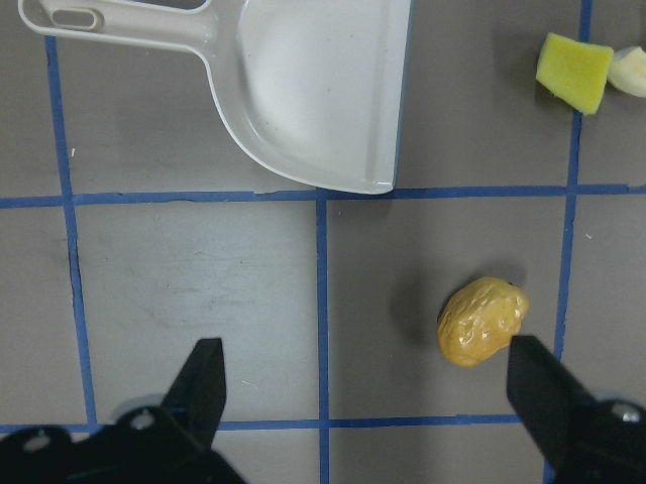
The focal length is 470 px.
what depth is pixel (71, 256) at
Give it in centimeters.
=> Approximately 44.8 centimeters.
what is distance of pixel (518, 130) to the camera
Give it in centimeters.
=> Approximately 44.4 centimeters.
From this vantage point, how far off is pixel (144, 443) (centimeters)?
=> Approximately 9.0 centimeters.
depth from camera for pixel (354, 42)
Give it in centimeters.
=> Approximately 41.9 centimeters.
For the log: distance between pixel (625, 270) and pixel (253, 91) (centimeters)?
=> Approximately 39.9 centimeters.
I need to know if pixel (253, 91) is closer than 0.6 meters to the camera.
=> Yes.
